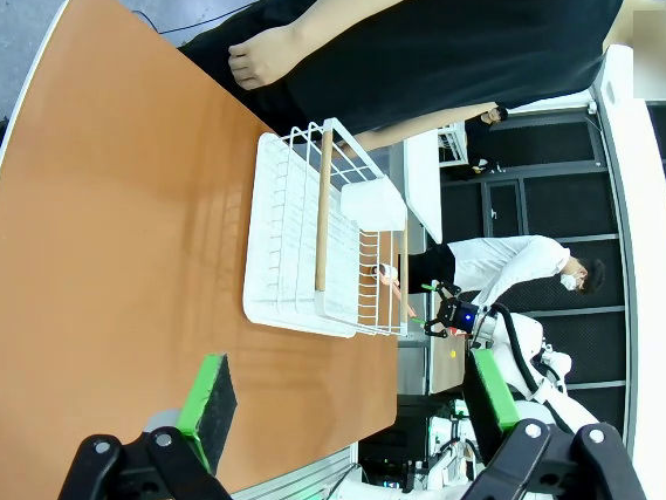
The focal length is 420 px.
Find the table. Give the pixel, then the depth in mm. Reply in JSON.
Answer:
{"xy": [122, 252], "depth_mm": 409}

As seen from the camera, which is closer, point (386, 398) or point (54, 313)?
point (54, 313)

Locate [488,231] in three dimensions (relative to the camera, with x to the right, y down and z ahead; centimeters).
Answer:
(137.8, -16.4, 359.1)

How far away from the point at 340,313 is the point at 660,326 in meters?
3.12

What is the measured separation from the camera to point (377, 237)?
3.583 ft

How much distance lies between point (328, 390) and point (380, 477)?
1298 millimetres

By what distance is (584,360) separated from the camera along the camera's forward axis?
9.664ft

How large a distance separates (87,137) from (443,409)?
1.86m

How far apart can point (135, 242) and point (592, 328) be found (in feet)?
11.51

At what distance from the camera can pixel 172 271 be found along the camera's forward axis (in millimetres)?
475

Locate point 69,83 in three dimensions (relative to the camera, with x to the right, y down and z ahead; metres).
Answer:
(-0.264, -0.164, 0.343)

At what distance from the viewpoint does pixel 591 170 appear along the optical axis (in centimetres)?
323.9

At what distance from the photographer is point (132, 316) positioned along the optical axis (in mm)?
415

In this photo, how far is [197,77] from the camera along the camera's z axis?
0.53 meters

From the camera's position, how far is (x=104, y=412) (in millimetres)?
362

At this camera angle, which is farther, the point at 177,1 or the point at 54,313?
the point at 177,1

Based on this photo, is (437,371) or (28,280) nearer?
(28,280)

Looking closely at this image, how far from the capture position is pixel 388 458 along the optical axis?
5.796ft
